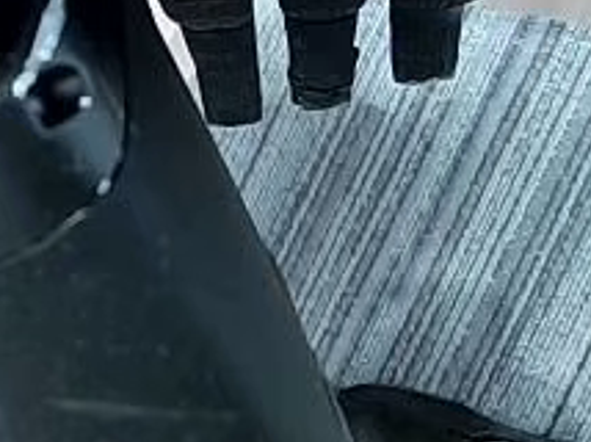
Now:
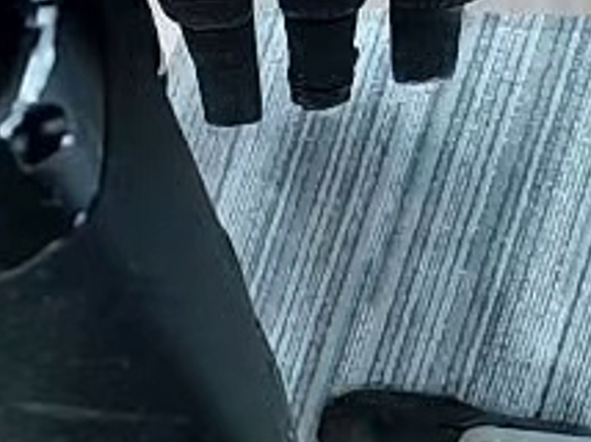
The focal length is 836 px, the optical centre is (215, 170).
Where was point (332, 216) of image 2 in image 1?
[364, 207]
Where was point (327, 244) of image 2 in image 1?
[356, 234]
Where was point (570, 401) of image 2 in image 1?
[582, 424]
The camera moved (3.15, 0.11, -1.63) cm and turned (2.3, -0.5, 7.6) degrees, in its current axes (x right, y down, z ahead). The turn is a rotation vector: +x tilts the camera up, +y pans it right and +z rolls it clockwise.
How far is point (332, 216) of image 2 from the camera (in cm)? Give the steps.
Match in image 1: (364, 207)
Lens distortion: small
With the camera's turn undone = (364, 207) rotated by (-2.3, 0.5, -7.6) degrees = (378, 220)
Parallax in x = 378 - 332 = 46 px
Pixels from centre = 378 - 215 = 163 px
Depth = (focal length * move right - pixels from centre * move ahead) / parallax = (836 * 3.15 - 163 * (-1.63)) / 46 = (2633.4 - (-265.69)) / 46 = 2899.09 / 46 = 63.0 cm
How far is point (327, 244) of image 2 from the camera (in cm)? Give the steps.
Match in image 1: (356, 234)
Lens distortion: small
With the camera's turn undone = (356, 234) rotated by (-2.3, 0.5, -7.6) degrees = (373, 248)
Parallax in x = 373 - 327 = 46 px
Pixels from centre = 373 - 215 = 158 px
Depth = (focal length * move right - pixels from centre * move ahead) / parallax = (836 * 3.15 - 158 * (-1.63)) / 46 = (2633.4 - (-257.54)) / 46 = 2890.94 / 46 = 62.8 cm
